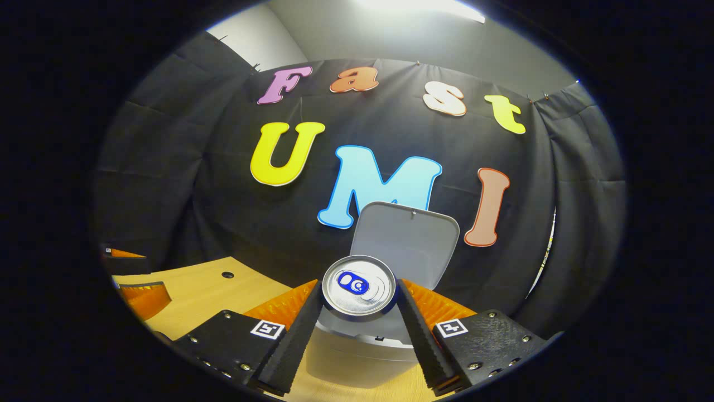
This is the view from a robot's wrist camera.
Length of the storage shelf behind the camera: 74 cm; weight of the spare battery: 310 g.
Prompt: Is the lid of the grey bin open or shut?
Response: The lid of the grey bin is open.

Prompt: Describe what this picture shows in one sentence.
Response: A gripper holds a drink can over a grey bin on a wooden surface, with colourful letters on a black cloth backdrop behind it.

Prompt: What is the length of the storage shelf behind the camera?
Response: 74 cm

Prompt: Can you tell how far the pop can at <359, 287> is from the camera, in meters? Leave out the unit.
Response: 0.128

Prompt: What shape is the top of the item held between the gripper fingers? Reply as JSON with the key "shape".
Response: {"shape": "round"}

Prompt: So which is further, the spot at pixel <495, 153> or the spot at pixel <382, 85>?
Response: spot at pixel <382, 85>

